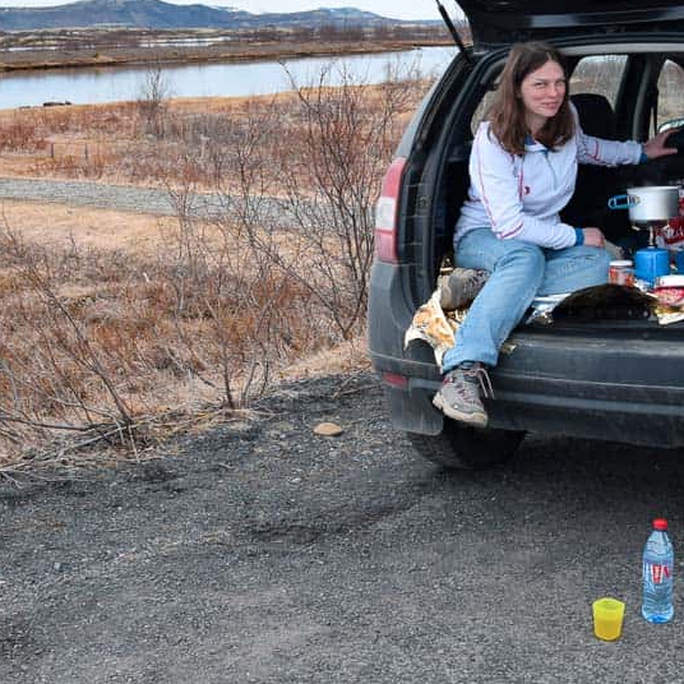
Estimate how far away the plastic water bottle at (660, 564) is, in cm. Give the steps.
Endpoints: (658, 517), (657, 624)
Real size ≈ 29.9 cm
Size in pixels = √((658 − 657)² + (624 − 517)²) = 107 px
Focal length ≈ 1230 px
Depth = focal length × real size / size in pixels = 1230 × 29.9 / 107 = 343.7 cm
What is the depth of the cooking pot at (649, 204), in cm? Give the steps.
Endpoints: (607, 205), (681, 199)
Real size ≈ 26.2 cm
Size in pixels = √((681 − 607)² + (205 − 199)²) = 74 px
Depth = focal length × real size / size in pixels = 1230 × 26.2 / 74 = 435.5 cm
